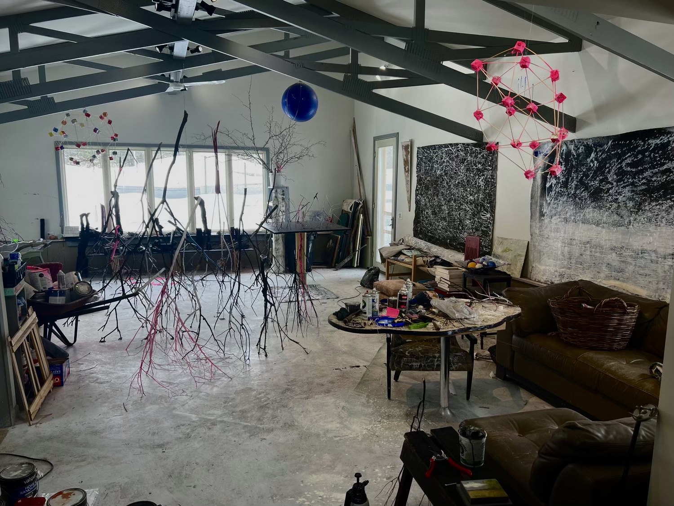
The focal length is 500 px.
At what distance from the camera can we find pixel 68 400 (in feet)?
12.1

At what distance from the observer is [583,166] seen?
446cm

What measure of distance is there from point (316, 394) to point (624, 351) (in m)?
2.20

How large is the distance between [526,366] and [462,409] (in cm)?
66

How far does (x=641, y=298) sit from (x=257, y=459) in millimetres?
2923

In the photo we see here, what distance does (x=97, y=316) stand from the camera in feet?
19.7

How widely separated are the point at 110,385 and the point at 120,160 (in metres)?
4.94

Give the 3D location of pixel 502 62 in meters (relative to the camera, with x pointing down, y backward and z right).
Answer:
(-1.98, -5.17, 1.72)

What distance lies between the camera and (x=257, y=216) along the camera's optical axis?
30.6ft

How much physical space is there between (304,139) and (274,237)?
1.97 metres

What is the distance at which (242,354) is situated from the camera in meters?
4.70

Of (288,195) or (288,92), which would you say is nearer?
(288,92)

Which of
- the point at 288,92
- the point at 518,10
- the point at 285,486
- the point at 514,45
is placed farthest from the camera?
the point at 288,92

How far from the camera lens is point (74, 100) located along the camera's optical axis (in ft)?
21.9

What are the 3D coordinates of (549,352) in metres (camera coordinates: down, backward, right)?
(0.71, -3.55, 1.52)

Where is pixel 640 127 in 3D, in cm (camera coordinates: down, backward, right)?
(-99, -391, 238)

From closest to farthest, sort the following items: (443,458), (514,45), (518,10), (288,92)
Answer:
(443,458), (518,10), (514,45), (288,92)

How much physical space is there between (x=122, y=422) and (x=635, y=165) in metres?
4.28

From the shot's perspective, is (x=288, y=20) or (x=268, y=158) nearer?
(x=288, y=20)

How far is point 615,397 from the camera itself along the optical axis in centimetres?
300

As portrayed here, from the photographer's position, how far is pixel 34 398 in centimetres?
357

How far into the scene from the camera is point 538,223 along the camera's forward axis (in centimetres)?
502

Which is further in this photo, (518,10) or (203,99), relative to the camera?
(203,99)
